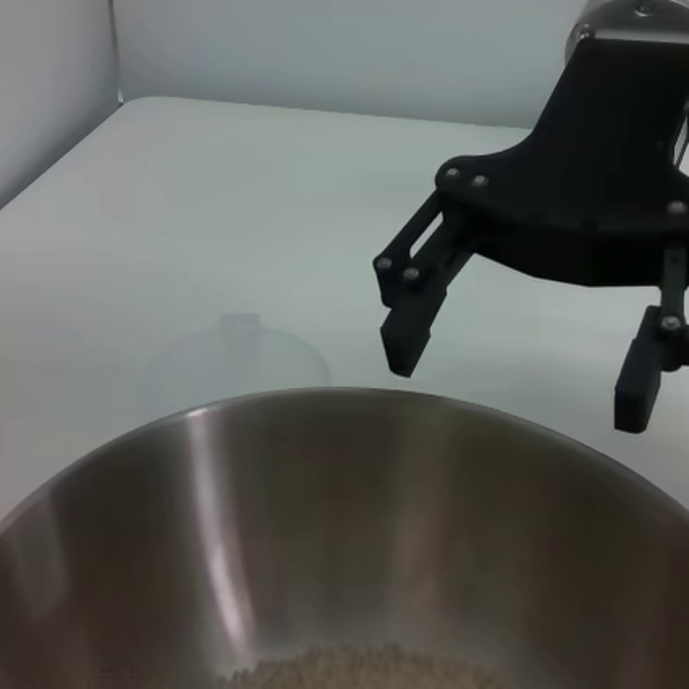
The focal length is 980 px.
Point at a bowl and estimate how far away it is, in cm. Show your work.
Pixel: (245, 531)
Endpoints: (358, 390), (358, 647)
Size in the image = 647 - 390 = 257 px
Physical size ~ 9.2 cm
Depth = focal length * physical size / size in the image = 980 * 9.2 / 257 = 35.1 cm
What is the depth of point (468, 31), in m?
0.770
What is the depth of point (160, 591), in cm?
32.0
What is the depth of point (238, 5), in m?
0.804
